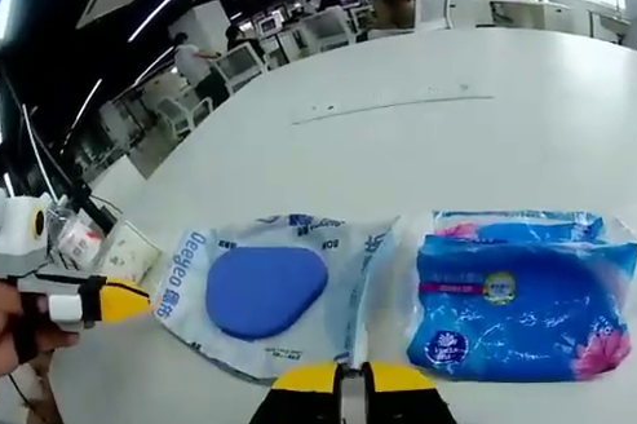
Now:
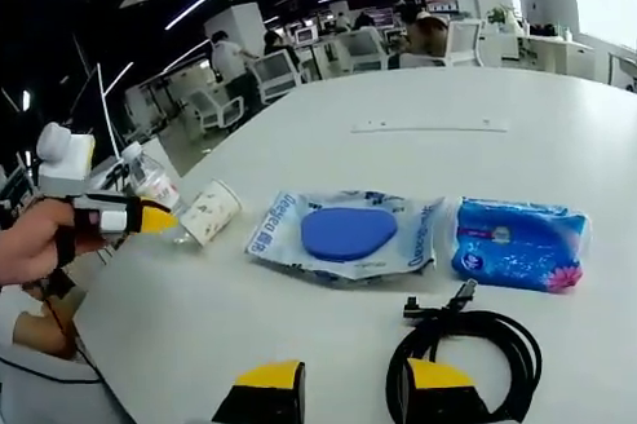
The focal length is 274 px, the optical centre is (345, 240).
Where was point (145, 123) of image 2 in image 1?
[122, 137]
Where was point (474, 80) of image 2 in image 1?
[445, 43]
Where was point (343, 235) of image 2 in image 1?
[252, 296]
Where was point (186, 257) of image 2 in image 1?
hidden
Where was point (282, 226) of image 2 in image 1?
[190, 279]
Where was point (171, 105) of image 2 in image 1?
[147, 115]
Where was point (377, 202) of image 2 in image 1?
[303, 231]
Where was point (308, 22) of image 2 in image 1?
[273, 12]
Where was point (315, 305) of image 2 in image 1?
[223, 402]
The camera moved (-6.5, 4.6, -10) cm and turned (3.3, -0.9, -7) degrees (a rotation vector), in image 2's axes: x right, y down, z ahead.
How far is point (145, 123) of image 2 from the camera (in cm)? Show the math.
In image 1: (122, 137)
Lens distortion: too large to triangulate
Depth ≈ 403.0 cm
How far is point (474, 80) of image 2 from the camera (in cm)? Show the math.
In image 1: (445, 43)
Lens distortion: too large to triangulate
Depth ≈ 61.2 cm
